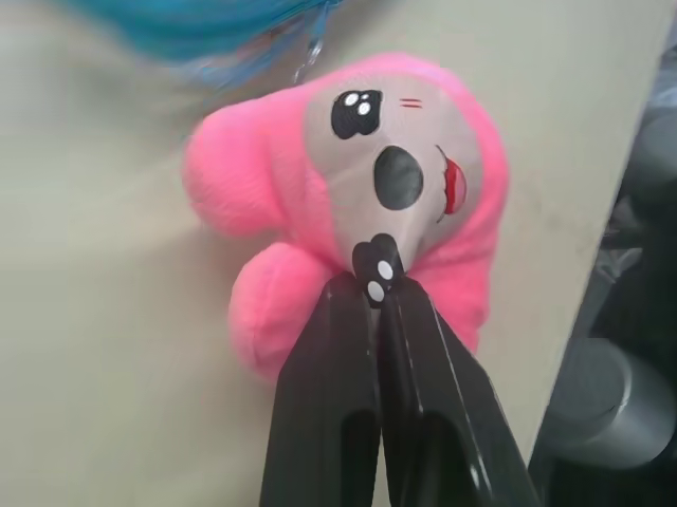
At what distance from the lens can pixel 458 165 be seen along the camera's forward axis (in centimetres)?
9.5

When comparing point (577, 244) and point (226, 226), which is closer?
point (226, 226)

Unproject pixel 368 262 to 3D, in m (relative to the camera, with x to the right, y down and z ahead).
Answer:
(0.006, 0.002, 0.083)

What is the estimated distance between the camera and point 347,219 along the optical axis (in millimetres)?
88

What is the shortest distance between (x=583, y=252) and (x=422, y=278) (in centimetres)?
8.5

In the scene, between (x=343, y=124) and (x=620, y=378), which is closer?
(x=343, y=124)

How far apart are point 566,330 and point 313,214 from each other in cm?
10.3

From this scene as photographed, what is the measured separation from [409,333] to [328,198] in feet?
0.12

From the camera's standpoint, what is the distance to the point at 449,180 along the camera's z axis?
93 millimetres

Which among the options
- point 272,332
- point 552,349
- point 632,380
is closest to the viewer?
point 272,332

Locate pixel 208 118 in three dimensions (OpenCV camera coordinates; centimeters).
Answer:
(-3.4, -3.5, 10.8)

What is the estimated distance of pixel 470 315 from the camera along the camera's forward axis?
111 mm

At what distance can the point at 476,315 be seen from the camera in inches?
4.42

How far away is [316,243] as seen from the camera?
93 millimetres

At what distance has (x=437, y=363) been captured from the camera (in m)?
0.07

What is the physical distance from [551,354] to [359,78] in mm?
109

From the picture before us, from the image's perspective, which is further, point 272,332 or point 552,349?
point 552,349

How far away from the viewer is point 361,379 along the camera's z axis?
0.06 meters

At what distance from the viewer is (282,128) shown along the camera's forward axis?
3.93 inches

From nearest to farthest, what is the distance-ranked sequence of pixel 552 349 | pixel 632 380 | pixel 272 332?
pixel 272 332 → pixel 552 349 → pixel 632 380

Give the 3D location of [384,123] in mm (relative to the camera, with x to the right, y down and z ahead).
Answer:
(10, -28, 90)

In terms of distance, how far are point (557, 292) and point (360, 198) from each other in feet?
0.31

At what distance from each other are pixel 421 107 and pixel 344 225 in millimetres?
32
